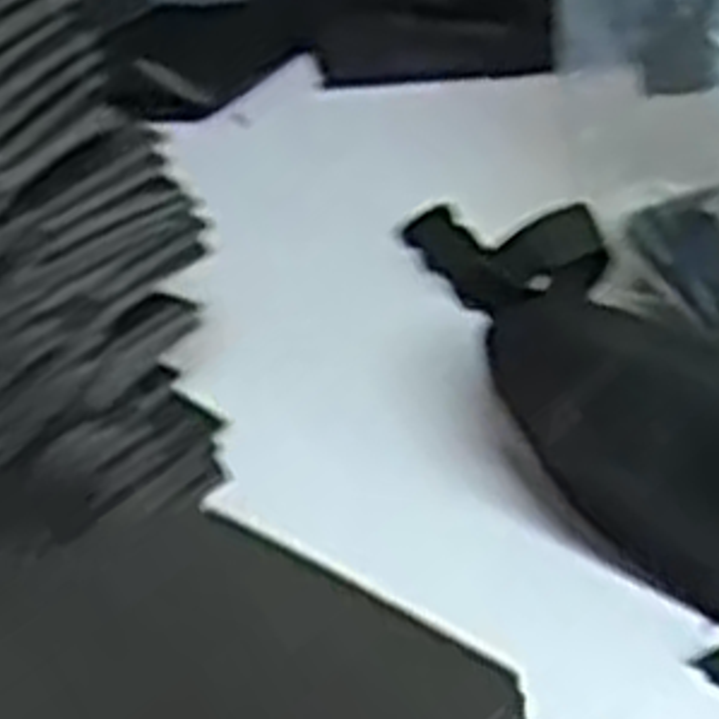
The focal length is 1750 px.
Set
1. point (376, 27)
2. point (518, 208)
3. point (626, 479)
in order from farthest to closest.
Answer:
point (376, 27) > point (518, 208) > point (626, 479)

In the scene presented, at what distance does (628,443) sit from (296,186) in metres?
0.344

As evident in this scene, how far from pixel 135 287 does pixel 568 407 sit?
0.174 m

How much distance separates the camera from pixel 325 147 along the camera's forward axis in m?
0.940

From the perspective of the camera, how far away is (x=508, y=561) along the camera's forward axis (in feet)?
2.314

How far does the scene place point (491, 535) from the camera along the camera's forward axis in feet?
2.367

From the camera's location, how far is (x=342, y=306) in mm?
872

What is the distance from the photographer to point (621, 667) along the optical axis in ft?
2.162

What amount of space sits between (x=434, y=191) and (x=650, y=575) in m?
0.267

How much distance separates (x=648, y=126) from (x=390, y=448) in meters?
0.184

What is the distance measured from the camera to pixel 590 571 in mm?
696

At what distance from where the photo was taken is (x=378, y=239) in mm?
890

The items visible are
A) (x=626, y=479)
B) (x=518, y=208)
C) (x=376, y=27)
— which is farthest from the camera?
(x=376, y=27)

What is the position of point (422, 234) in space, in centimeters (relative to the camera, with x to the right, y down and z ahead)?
(3.1, -6.2, 87.0)

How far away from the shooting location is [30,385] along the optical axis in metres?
0.630

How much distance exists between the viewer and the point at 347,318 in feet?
2.843

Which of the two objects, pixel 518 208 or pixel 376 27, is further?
pixel 376 27

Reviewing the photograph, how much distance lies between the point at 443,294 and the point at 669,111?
0.160 meters

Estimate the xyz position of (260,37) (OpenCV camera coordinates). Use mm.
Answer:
(-57, -186, 1019)

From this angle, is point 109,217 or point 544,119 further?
point 544,119

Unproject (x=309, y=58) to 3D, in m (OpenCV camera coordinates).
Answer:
(-0.028, -0.169, 0.987)

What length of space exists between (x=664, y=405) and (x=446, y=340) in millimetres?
194

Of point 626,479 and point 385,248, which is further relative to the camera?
point 385,248
